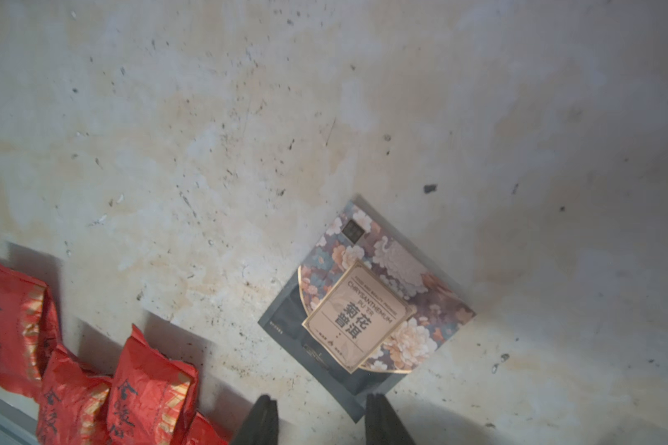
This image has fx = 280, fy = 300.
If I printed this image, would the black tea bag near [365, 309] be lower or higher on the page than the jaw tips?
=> higher
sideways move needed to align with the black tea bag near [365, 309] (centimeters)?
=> 2.2 to the right
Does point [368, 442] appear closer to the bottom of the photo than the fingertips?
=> yes
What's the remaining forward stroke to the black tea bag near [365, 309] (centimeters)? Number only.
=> 5.6
